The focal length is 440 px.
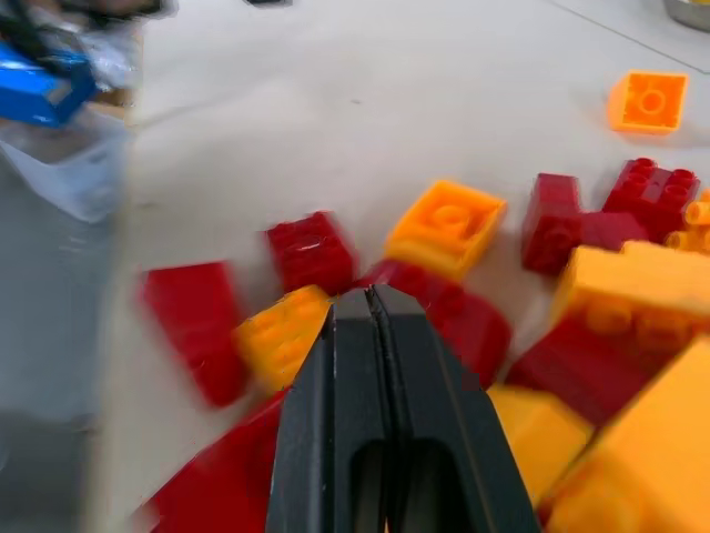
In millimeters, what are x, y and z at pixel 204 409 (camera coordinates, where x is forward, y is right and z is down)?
(146, -48, 48)

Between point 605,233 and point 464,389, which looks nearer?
point 464,389

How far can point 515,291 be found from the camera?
17.7cm

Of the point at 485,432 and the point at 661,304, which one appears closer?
the point at 485,432

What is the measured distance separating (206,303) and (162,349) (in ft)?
0.122

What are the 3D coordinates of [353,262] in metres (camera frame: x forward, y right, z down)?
(0.168, 0.002, -0.001)

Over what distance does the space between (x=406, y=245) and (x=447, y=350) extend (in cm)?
9.7

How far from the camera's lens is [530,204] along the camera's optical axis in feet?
0.612

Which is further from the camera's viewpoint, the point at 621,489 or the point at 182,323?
the point at 182,323

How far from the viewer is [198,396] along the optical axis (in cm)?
15.1

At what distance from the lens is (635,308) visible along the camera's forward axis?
13.7cm

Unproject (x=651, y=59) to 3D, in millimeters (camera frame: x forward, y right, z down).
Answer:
(298, 208, -141)

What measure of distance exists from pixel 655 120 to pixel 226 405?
26.2cm

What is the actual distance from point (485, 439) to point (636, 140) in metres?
0.243

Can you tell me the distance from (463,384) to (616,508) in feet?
0.180

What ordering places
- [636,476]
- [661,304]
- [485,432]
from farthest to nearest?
1. [661,304]
2. [636,476]
3. [485,432]

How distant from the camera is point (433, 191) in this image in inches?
7.34

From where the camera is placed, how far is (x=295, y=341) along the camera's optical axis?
0.138 m

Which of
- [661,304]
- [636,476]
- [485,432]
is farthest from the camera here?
[661,304]

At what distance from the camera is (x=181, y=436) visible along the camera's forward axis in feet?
0.465

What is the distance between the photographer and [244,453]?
4.46 inches

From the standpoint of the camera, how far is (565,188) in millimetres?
171

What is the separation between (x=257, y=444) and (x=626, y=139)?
0.245 m
